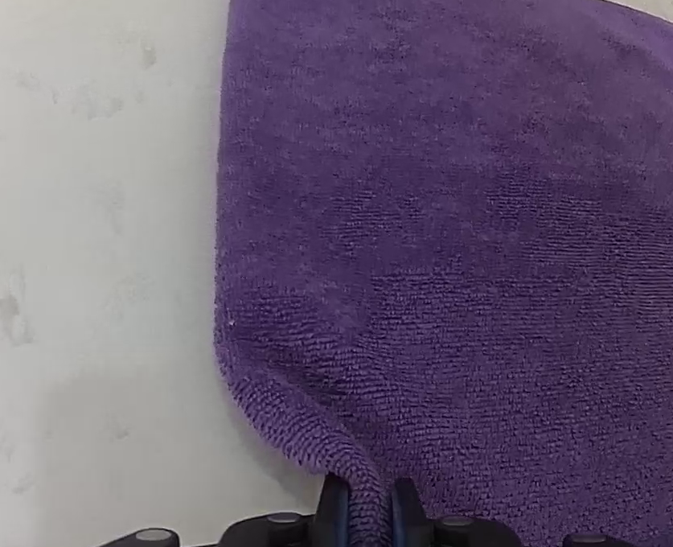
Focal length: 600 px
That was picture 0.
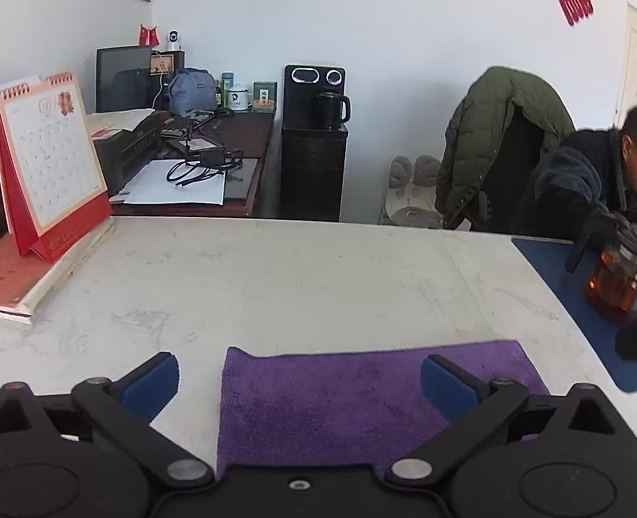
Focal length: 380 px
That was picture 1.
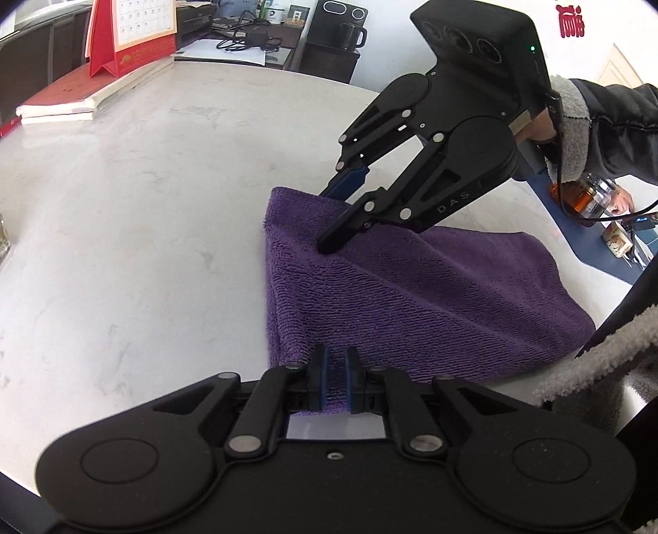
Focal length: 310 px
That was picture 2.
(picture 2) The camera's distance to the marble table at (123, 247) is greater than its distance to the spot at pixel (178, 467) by 13.4 centimetres.
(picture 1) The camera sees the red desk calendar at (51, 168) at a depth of 42.7 centimetres.
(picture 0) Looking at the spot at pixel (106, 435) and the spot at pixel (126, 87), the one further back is the spot at pixel (126, 87).
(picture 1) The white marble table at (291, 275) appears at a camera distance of 51.3 centimetres.
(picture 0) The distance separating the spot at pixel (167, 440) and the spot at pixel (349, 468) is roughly 5.7 centimetres.
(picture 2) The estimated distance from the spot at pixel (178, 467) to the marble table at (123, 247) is 19.1 centimetres.
